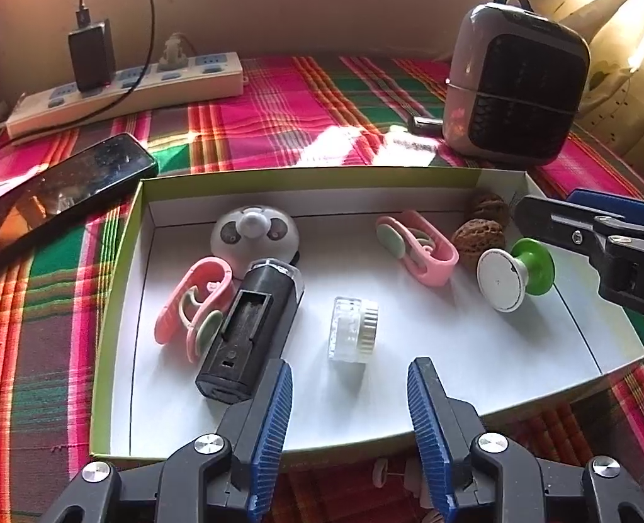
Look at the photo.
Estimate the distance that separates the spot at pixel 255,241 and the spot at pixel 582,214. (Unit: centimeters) 14.6 cm
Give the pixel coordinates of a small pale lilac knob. I'd need a view that shows the small pale lilac knob, and this one doesn't.
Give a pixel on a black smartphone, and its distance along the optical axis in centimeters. 53,198, 21.7 cm
